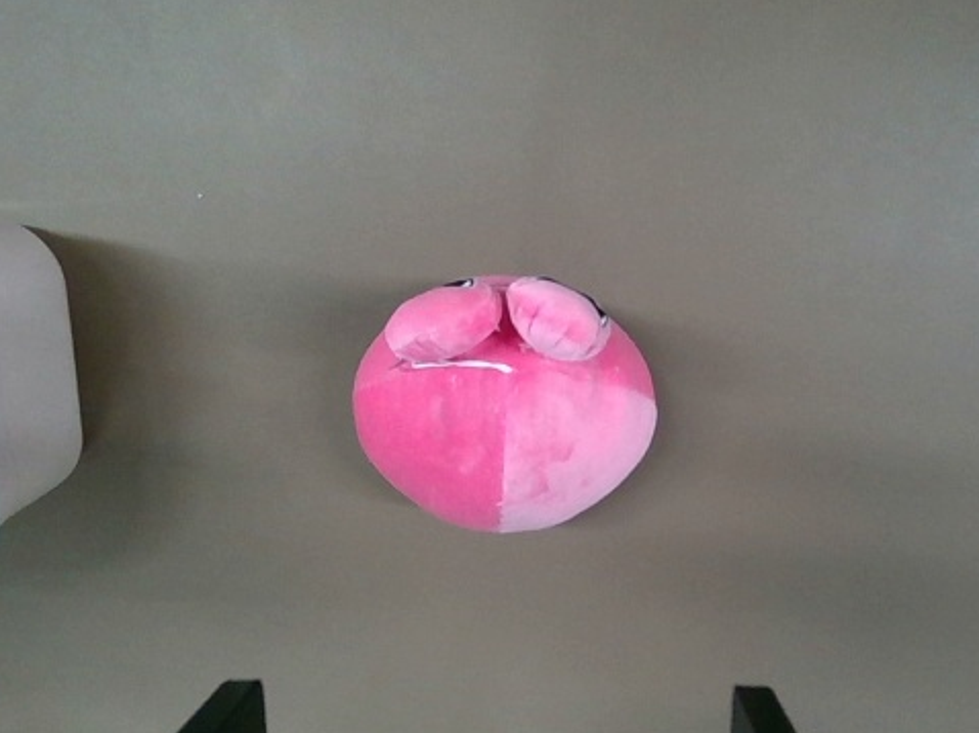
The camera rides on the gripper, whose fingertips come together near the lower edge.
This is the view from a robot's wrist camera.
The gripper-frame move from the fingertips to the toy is 2 cm to the left, 4 cm up and 27 cm forward.
